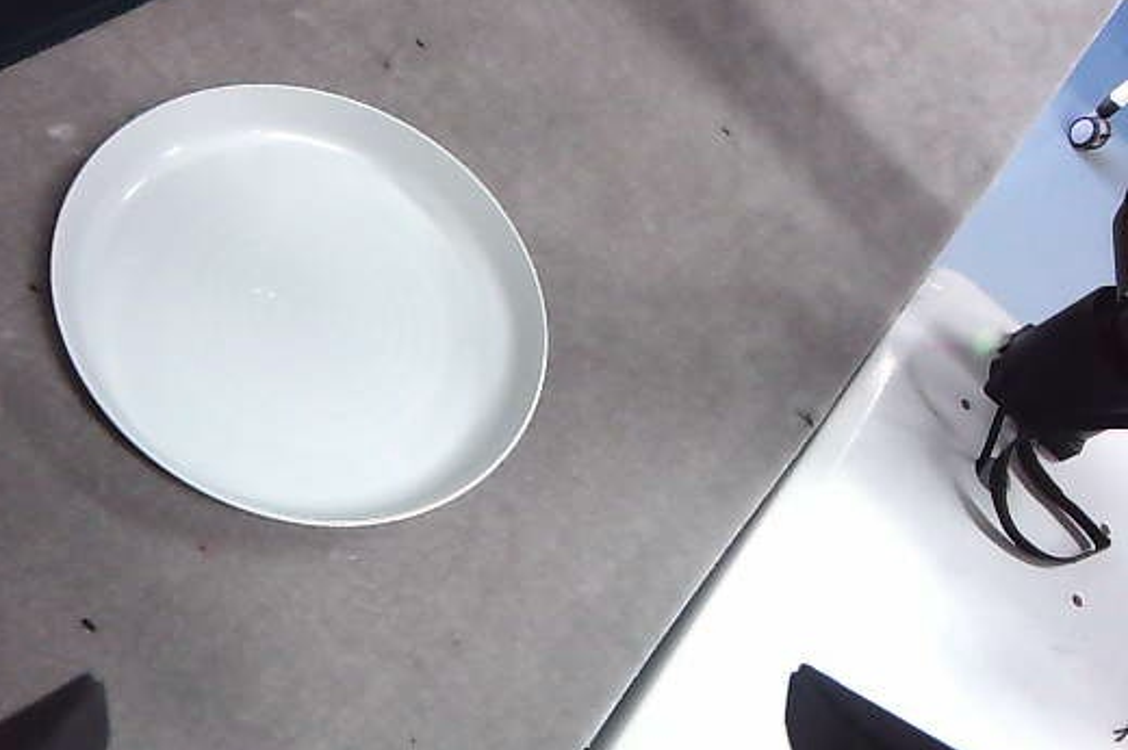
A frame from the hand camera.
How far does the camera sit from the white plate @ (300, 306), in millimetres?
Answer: 383 millimetres or so.
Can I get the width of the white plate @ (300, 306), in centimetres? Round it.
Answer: The white plate @ (300, 306): about 19 centimetres.
